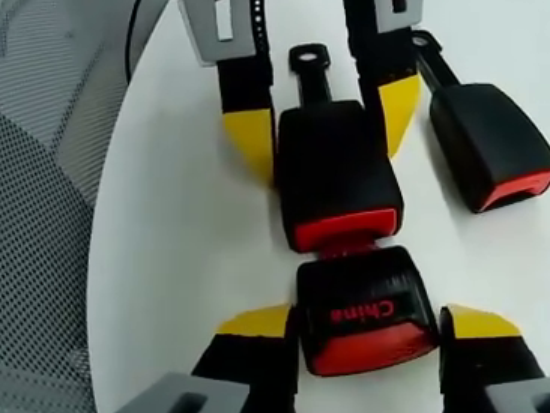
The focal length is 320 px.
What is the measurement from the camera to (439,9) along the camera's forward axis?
227 millimetres

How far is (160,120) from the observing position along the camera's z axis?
21.6cm

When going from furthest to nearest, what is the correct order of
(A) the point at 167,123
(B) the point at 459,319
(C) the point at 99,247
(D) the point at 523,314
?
(A) the point at 167,123
(C) the point at 99,247
(D) the point at 523,314
(B) the point at 459,319

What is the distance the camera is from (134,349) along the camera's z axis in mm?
143

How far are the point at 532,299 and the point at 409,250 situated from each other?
73 millimetres

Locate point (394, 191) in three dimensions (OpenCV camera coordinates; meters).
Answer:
(0.050, -0.006, 0.126)

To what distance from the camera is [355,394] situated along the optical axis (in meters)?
0.118

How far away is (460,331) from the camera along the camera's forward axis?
0.081 meters

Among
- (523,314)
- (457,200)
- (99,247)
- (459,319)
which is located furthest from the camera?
(99,247)

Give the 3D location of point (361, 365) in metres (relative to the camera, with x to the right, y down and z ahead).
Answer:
(0.029, 0.061, 0.106)

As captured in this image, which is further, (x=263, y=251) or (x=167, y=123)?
(x=167, y=123)

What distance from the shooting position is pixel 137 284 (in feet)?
0.524

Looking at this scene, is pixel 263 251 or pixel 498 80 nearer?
pixel 263 251

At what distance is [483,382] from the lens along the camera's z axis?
5.6 centimetres

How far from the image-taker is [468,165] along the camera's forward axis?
133 mm

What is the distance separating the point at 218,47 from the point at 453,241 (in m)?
0.140

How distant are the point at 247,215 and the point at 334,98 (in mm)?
96

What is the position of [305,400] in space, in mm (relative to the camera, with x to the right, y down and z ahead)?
(8, 85, 121)

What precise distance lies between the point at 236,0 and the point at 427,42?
0.166m

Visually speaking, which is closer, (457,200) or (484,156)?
(484,156)

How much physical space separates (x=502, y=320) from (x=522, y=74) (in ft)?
0.720

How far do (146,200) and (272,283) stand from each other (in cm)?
9.3

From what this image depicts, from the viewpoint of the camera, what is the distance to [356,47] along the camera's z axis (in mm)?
122
